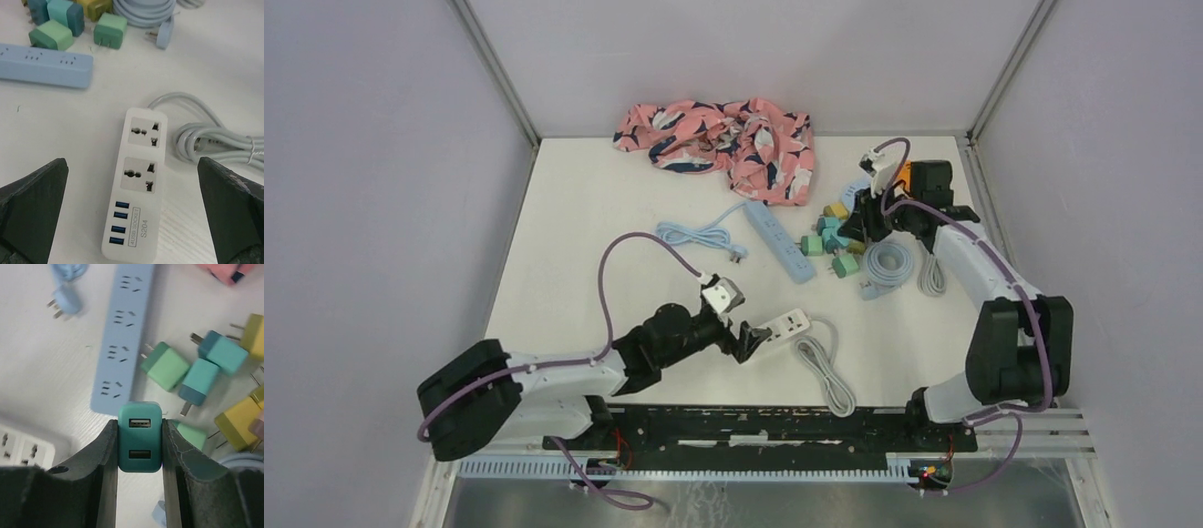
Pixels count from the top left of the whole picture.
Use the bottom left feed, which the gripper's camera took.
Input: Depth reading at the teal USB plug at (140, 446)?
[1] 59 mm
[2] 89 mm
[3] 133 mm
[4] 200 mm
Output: 3
